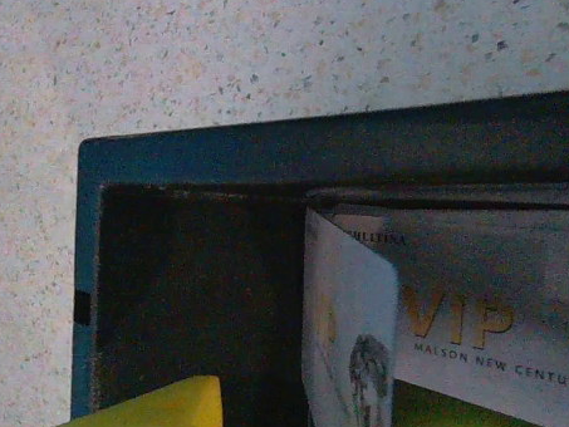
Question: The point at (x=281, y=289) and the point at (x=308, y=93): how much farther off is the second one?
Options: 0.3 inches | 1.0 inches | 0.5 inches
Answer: 1.0 inches

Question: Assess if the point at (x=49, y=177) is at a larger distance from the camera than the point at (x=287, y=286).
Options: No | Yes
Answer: Yes

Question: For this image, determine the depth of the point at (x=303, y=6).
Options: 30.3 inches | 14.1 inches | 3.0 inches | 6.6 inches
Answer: 6.6 inches

